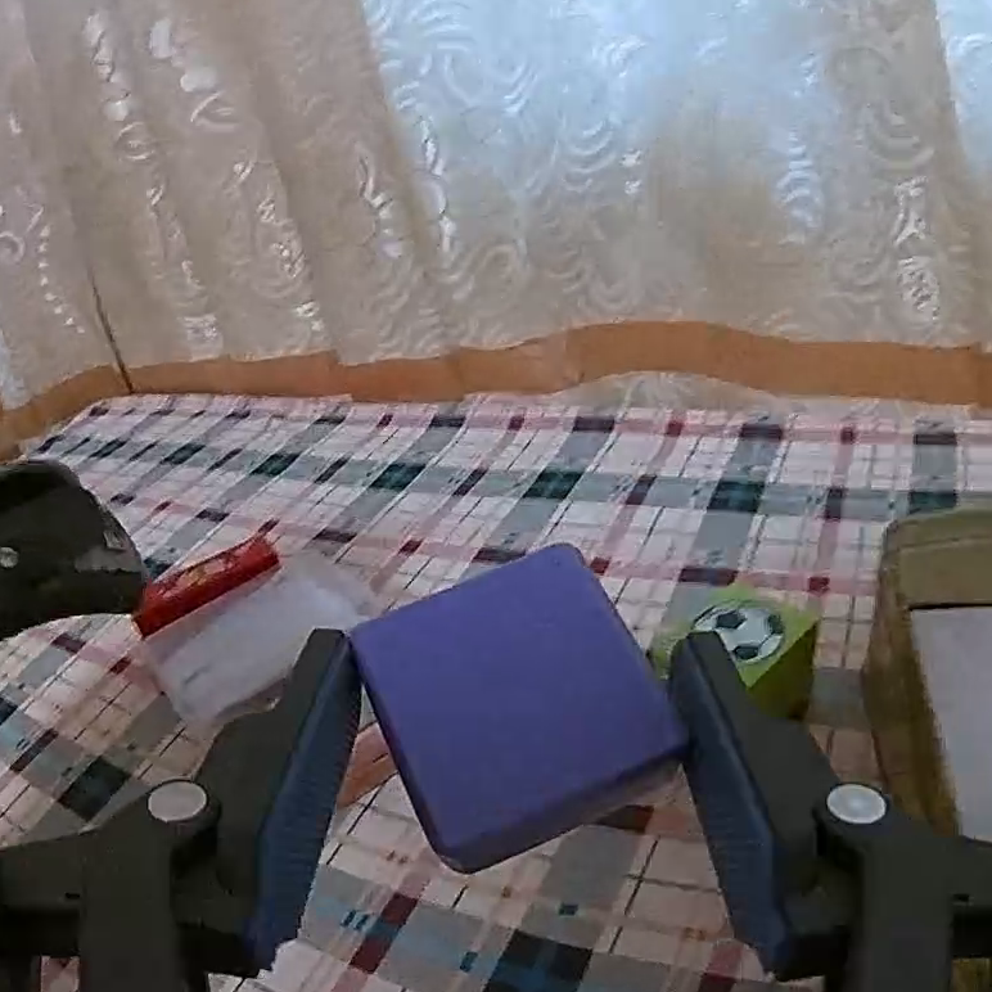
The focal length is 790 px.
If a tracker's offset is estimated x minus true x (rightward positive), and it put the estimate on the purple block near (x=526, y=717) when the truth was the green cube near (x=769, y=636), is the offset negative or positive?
negative
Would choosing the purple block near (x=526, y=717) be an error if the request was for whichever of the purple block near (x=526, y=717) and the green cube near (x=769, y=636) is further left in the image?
no
